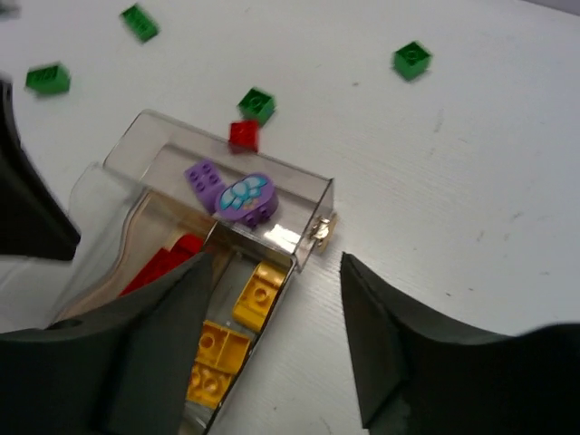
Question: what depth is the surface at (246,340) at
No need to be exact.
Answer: 31 cm

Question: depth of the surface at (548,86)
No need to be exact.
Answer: 40 cm

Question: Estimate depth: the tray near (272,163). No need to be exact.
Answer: 35 cm

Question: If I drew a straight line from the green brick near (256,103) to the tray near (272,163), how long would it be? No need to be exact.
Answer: 12 cm

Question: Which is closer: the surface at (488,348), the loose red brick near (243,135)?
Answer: the surface at (488,348)

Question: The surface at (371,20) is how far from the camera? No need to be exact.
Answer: 47 cm

